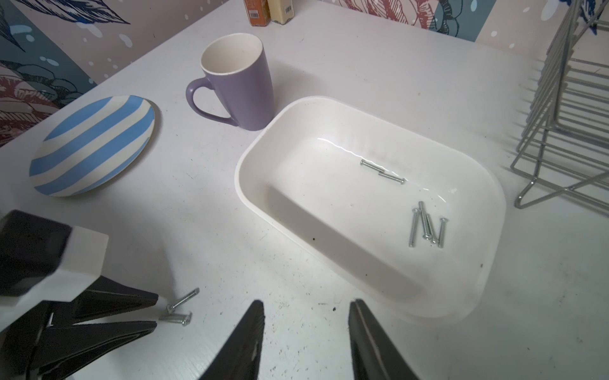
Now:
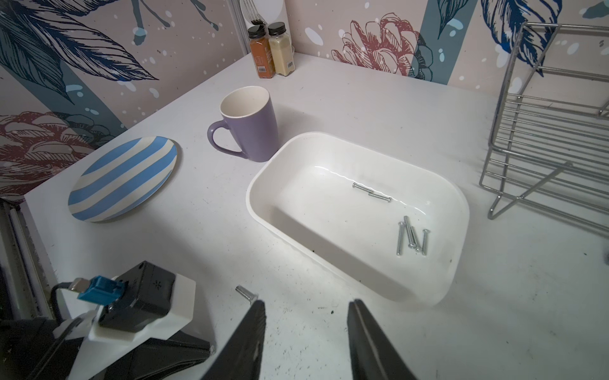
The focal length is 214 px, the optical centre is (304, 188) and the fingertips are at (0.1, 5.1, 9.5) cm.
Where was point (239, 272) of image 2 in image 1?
[230, 260]
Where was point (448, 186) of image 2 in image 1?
[481, 172]
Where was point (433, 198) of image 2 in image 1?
[460, 185]
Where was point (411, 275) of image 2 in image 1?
[425, 271]
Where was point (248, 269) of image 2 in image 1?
[240, 258]
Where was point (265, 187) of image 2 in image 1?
[258, 162]
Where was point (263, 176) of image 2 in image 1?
[255, 149]
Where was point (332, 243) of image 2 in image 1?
[335, 230]
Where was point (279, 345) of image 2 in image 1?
[275, 343]
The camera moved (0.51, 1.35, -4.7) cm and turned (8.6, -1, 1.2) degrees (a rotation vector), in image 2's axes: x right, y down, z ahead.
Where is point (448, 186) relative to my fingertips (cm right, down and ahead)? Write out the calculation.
Match in image 1: (481, 172)
Lens distortion: small
With the camera's turn undone = (481, 172) rotated by (-8.6, 1, -1.2) degrees = (487, 200)
Parallax in x = 487 − 448 = 39 px
Pixels from centre = 487 − 304 = 183 px
Depth = (focal length × move right − pixels from centre × move ahead) / parallax = (214 × 0.51 − 183 × (-4.7)) / 39 = (109.14 − (-860.1)) / 39 = 969.24 / 39 = 24.9 cm
Right of the camera = (x − centre x) × depth / focal length = (448 − 304) × 24.9 / 214 = 16.8 cm
Down from the camera = (y − centre y) × depth / focal length = (186 − 188) × 24.9 / 214 = -0.2 cm
Offset = (right, down, depth) − fingertips = (16.8, -0.2, 24.9) − (0.1, 5.1, 9.5) = (16.7, -5.3, 15.4) cm
If I closed now, would that point be between the fingertips? no
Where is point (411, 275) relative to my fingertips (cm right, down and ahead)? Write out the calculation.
Match in image 1: (425, 271)
Lens distortion: small
With the camera's turn undone = (425, 271) rotated by (-8.6, 1, -1.2) degrees = (441, 309)
Parallax in y = 309 − 275 = 34 px
Pixels from centre = 309 − 188 = 121 px
Depth = (focal length × move down − pixels from centre × move ahead) / parallax = (214 × 1.35 − 121 × (-4.7)) / 34 = (288.9 − (-568.7)) / 34 = 857.6 / 34 = 25.2 cm
Right of the camera ≈ 12.6 cm
Down from the camera ≈ 9.6 cm
Offset = (right, down, depth) − fingertips = (12.6, 9.6, 25.2) − (0.1, 5.1, 9.5) = (12.5, 4.5, 15.7) cm
If I closed now, would that point be between the fingertips? no
